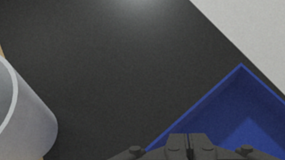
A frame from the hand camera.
(1) How far does the hand have to reach forward to get level with the cup @ (x=22, y=120)?
Solution: Around 6.1cm to go.
(2) does the gripper's pointing line pass within 5cm of the cup @ (x=22, y=120)
Solution: no
